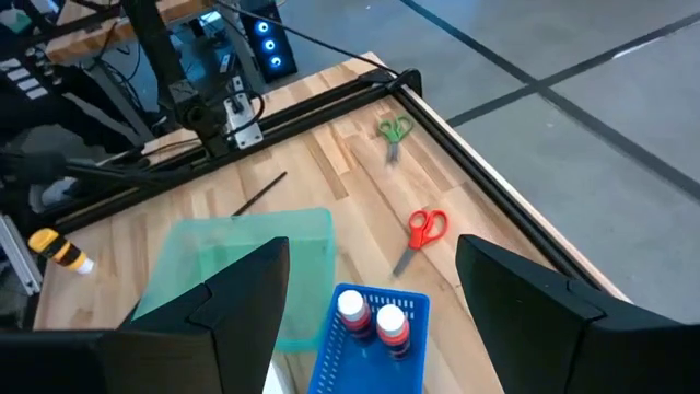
fingertip plane to the blue basket seen at x=366, y=349: 24.6 cm
EE-frame vertical error the blue basket seen at x=366, y=349: down 27.6 cm
